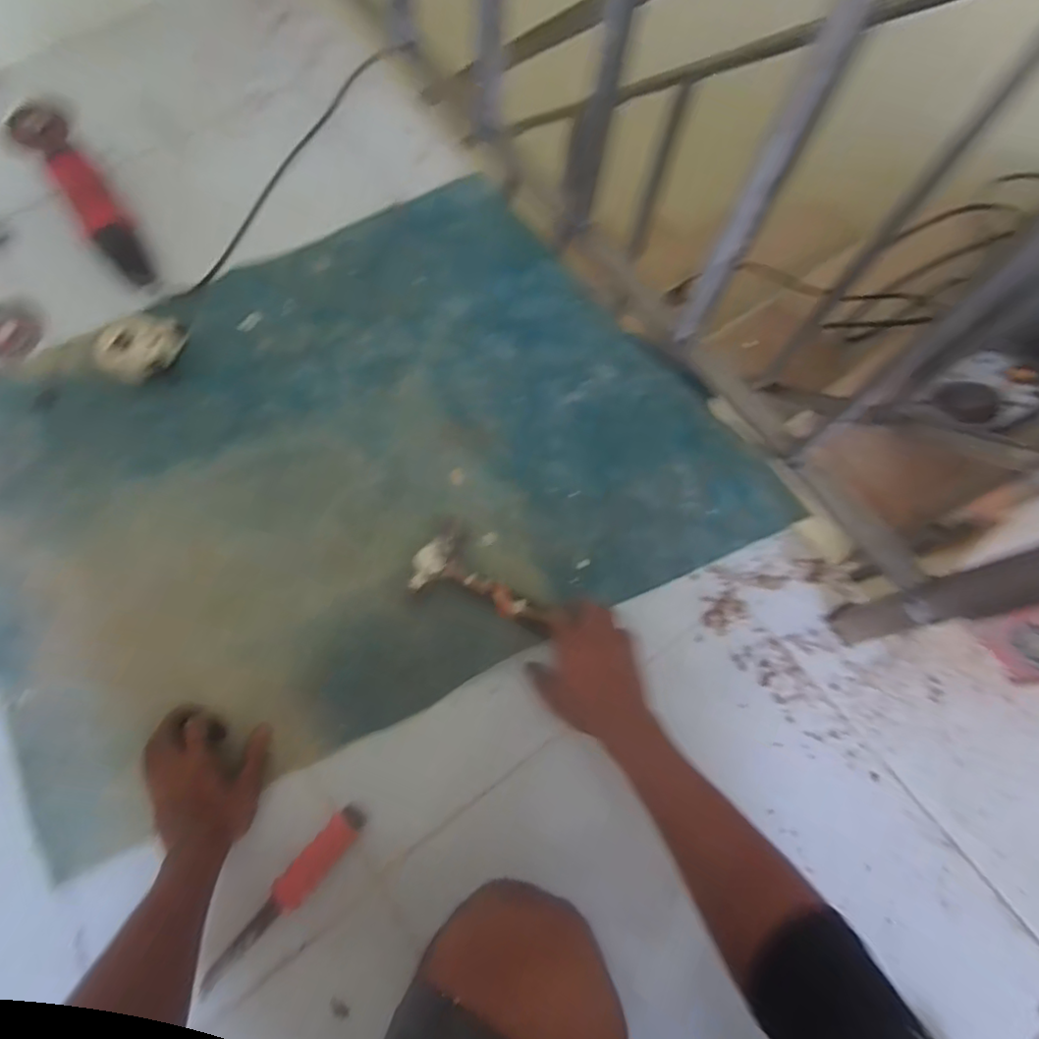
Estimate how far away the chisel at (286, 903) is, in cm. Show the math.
Edge pixels: (361, 810), (199, 992)
Real span ≈ 23.9 cm
Apparent span = √((361 - 199)² + (992 - 810)²) = 244 px
Focal length ≈ 610 px
Distance from the camera = focal length · real span / apparent span = 610 · 23.9 / 244 = 59.8 cm
